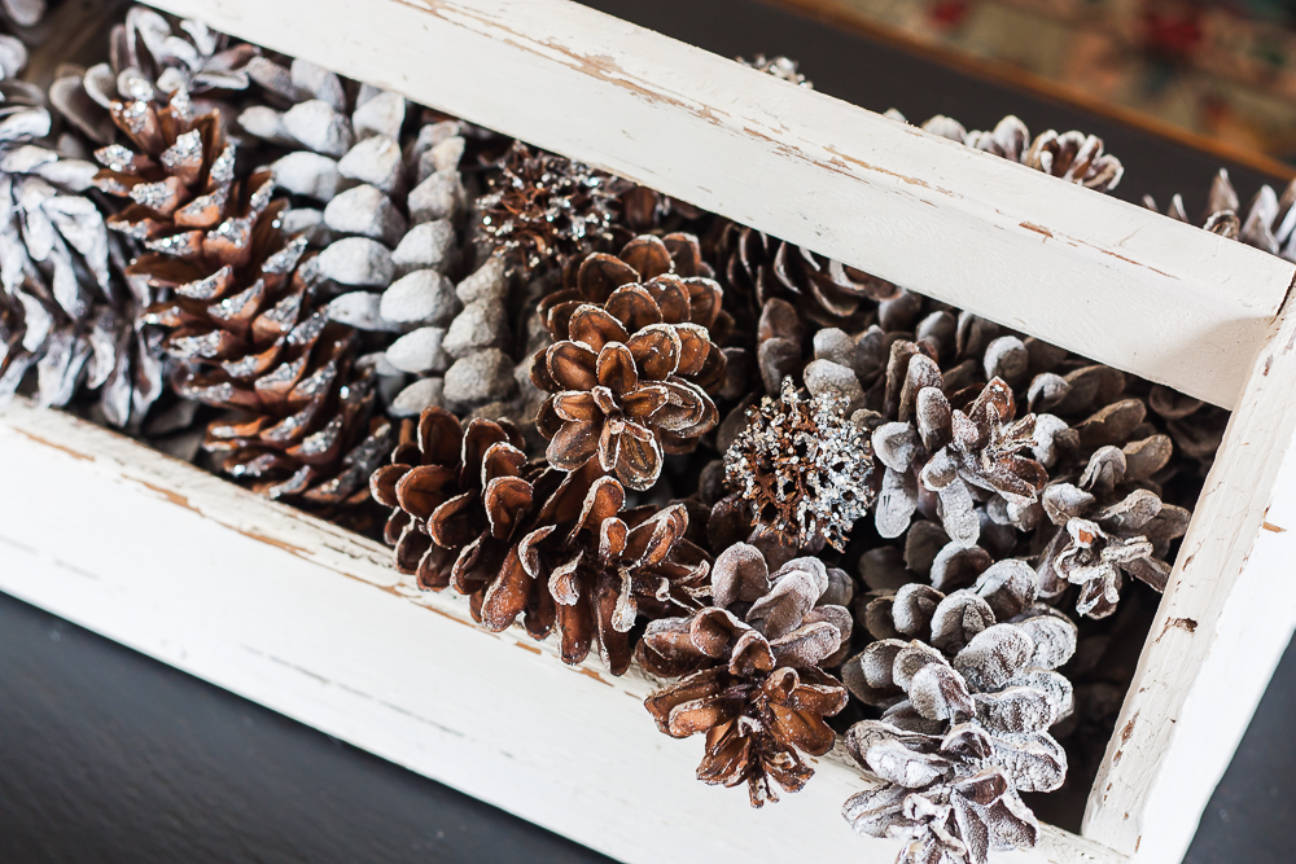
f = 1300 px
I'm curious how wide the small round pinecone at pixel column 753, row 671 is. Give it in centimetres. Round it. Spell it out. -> four centimetres
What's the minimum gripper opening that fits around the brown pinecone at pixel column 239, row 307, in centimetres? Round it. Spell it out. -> four centimetres
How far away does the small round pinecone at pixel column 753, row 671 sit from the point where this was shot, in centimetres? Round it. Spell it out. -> twenty-eight centimetres
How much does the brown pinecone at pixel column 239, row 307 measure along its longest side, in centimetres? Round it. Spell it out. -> eleven centimetres
